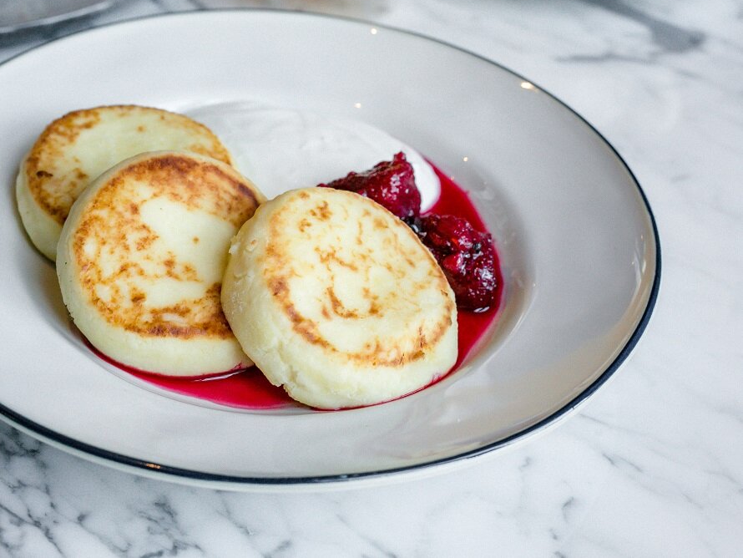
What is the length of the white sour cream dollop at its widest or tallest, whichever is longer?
My estimate is 0.101 metres.
